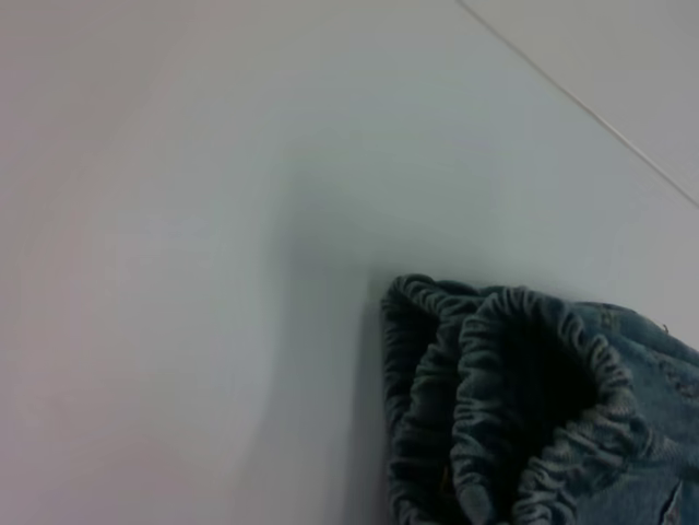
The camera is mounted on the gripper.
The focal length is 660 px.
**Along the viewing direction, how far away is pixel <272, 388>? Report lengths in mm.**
It's 191 mm away.

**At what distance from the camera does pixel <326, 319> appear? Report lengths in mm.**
That's 211 mm.

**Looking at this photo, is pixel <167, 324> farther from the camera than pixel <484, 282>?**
no

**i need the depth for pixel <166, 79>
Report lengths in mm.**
Its depth is about 207 mm.

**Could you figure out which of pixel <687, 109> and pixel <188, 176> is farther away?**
Pixel <687, 109> is more distant.

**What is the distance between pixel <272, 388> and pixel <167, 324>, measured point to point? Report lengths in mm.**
Somewhere around 35 mm.

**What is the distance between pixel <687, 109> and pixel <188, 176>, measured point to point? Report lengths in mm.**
396 mm or so.

